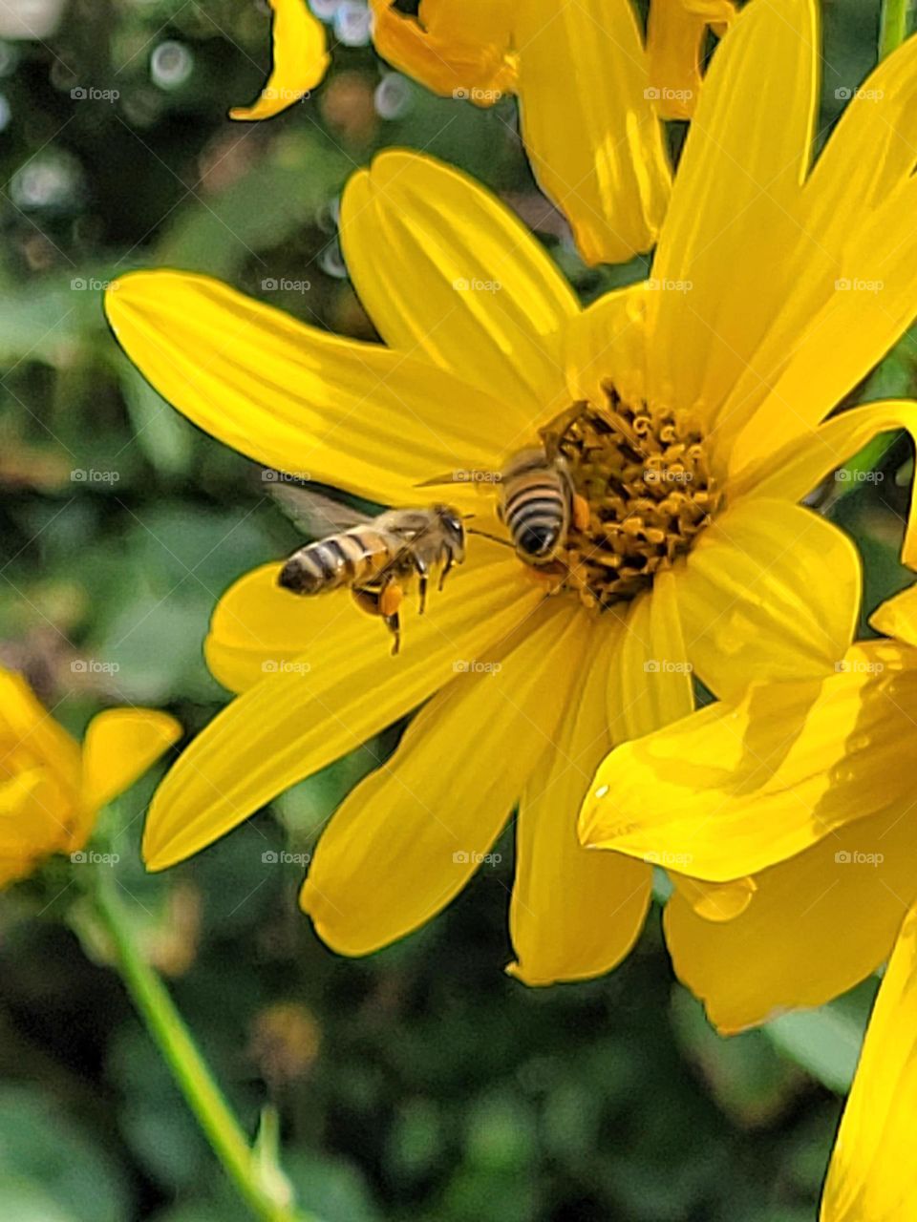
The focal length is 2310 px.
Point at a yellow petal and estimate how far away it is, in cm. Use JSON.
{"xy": [300, 389], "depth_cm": 15.0}
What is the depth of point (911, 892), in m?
0.135
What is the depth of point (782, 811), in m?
0.131
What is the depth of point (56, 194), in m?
0.183
